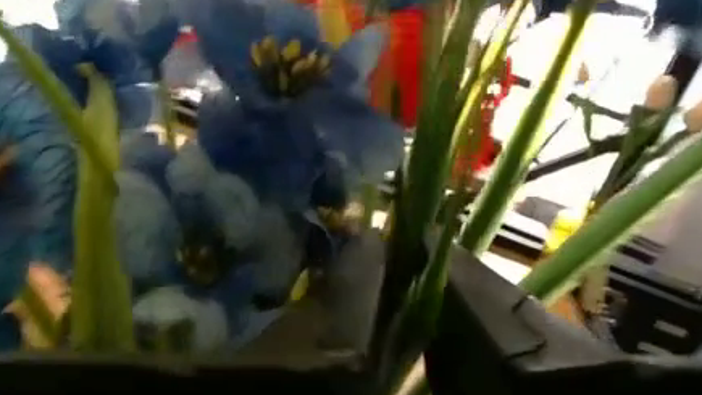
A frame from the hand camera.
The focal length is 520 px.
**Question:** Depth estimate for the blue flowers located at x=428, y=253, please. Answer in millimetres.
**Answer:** Estimated at 93 mm.

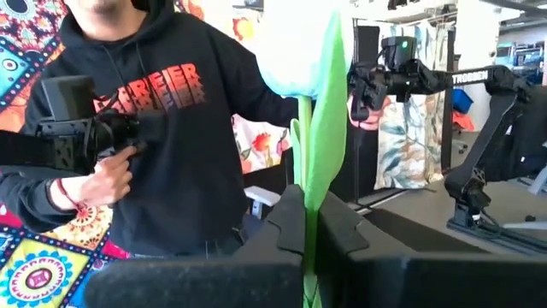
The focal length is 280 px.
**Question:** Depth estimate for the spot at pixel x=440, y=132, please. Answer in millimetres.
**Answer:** Estimated at 3349 mm.

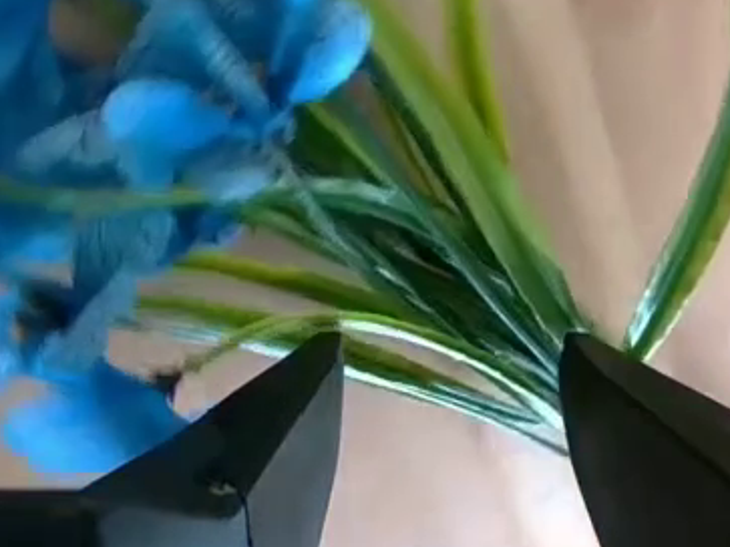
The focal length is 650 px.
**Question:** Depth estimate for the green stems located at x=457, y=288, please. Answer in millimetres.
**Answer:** Estimated at 126 mm.

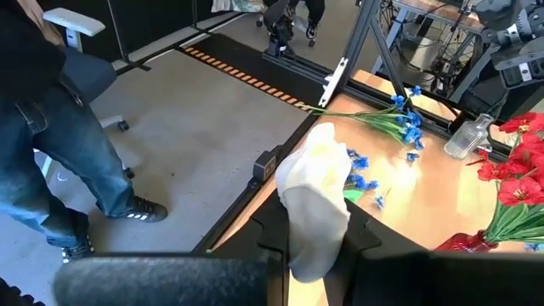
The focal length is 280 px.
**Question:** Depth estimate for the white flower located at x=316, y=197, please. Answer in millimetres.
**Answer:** Estimated at 79 mm.

